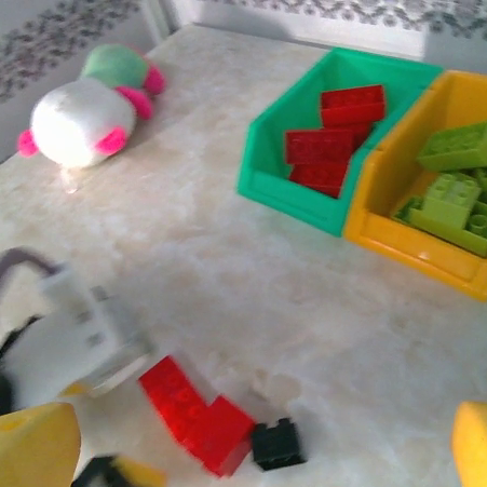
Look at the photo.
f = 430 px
**Question:** If the orange bin located at (x=404, y=238) were slid to the small black brick located at (x=276, y=443), which way would it move in the image, down or up?
**Answer:** down

**Question:** In the wrist camera image, does the orange bin located at (x=404, y=238) need to be moved right or left to be at the small black brick located at (x=276, y=443)?
**Answer:** left

**Question:** Is the width of the small black brick located at (x=276, y=443) smaller than 2 cm?
**Answer:** no

